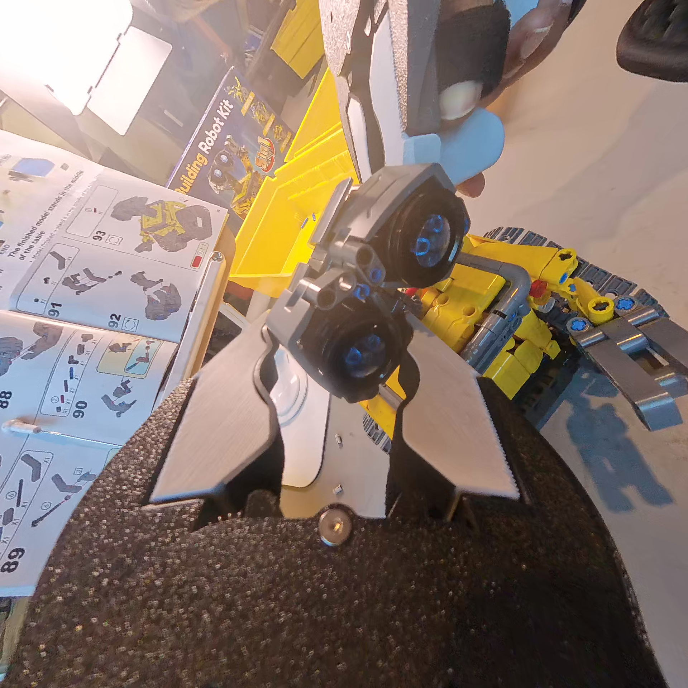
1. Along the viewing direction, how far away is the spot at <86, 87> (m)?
Its depth is about 0.480 m.
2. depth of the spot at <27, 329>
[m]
0.225 m or so.
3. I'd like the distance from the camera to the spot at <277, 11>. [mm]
Around 705 mm.
